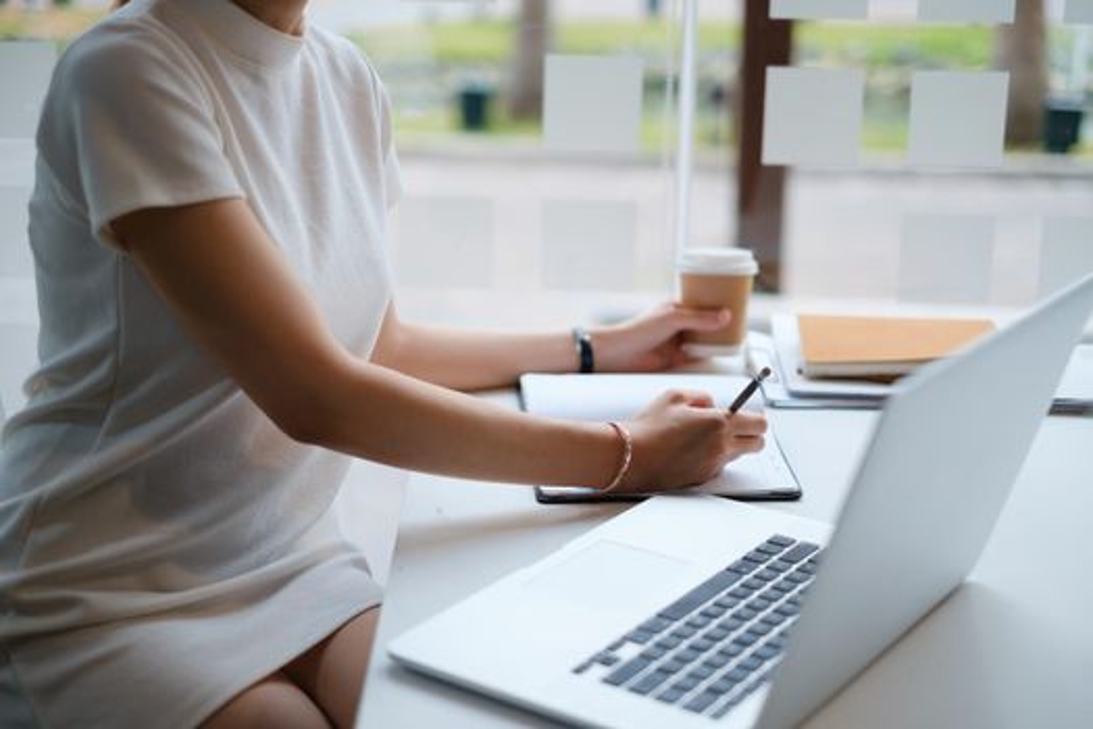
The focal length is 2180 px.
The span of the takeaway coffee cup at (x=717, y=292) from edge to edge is 7 cm.
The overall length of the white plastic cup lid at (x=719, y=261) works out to 8 cm.
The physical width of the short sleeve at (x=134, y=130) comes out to 16 cm.
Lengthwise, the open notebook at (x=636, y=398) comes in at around 28 cm.
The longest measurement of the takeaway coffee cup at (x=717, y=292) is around 11 cm.
